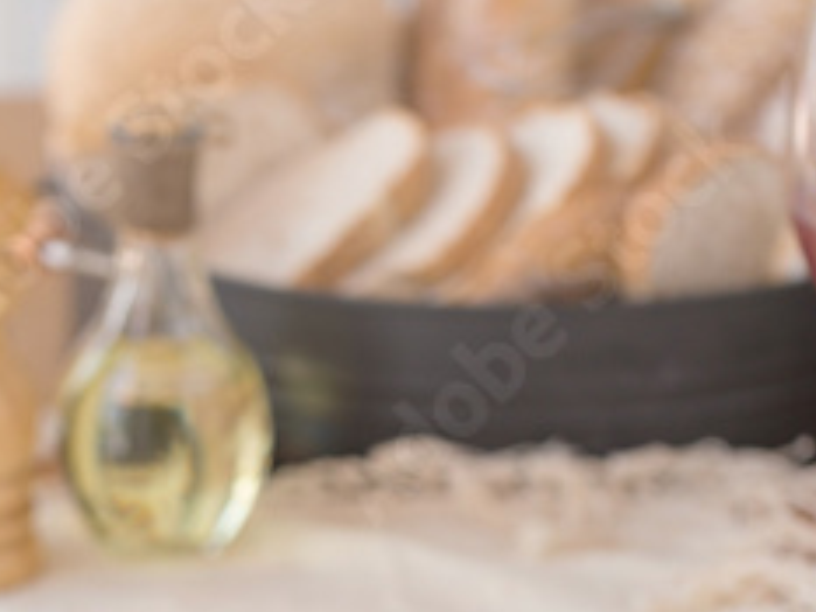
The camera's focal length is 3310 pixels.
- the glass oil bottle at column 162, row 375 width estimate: 0.07 m
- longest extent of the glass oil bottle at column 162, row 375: 0.15 m
